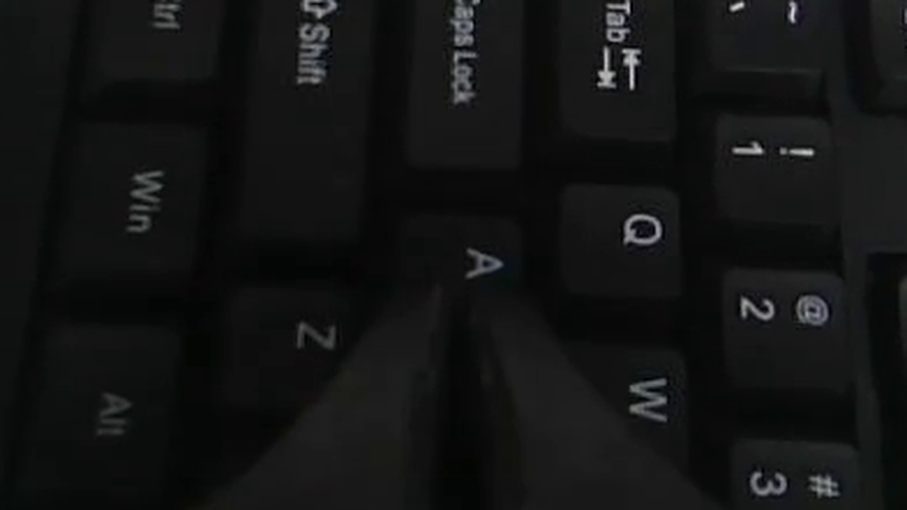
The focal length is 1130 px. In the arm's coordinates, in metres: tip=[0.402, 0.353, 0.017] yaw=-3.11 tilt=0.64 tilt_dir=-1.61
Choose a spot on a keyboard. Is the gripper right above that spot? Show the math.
Keyboard: pixel (762, 162)
Going straight down, the gripper lands at: (438, 422)
Gap right in the picture ≈ 0.037 m
Gap up in the picture ≈ 0.031 m
Picture right, in the arm's axes = (cos(yaw), sin(yaw)) = (cos(-3.11), sin(-3.11)) = (-1.000, -0.032)
Picture up, in the arm's axes = (-sin(yaw), cos(yaw)) = (0.032, -1.000)
Move = gap right × picture right + gap up × picture up = 0.037 × (-1.000, -0.032) + 0.031 × (0.032, -1.000) = (-0.036, -0.032) m
Goal = tip + move = (0.402, 0.353) + (-0.036, -0.032) = (0.366, 0.321) m
Length of the move = √((-0.036)² + (-0.032)²) = 0.048 m
Lined up (within 0.02 m)? 0.048 ≥ 0.02, so no
